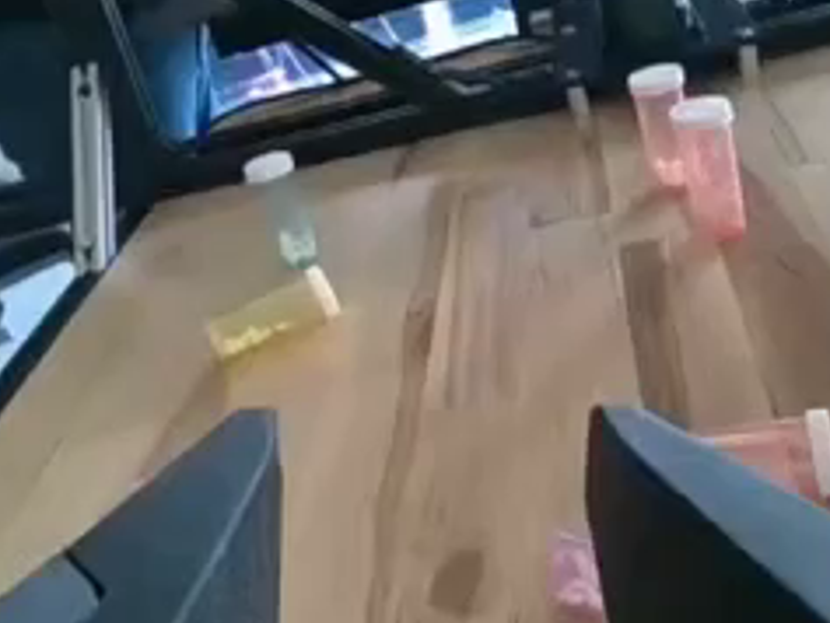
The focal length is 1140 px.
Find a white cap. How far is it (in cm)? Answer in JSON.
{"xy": [271, 166], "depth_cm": 68.0}
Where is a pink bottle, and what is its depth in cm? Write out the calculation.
Location: (709, 113)
Edge pixels: (700, 98), (716, 241)
Apparent size = √((716 - 700)² + (241 - 98)²) = 144 px
Actual size ≈ 6.7 cm
Depth = focal length × actual size / apparent size = 1140 × 6.7 / 144 = 53.0 cm
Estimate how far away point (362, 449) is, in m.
0.447
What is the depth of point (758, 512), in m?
0.080
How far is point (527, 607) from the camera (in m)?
0.343
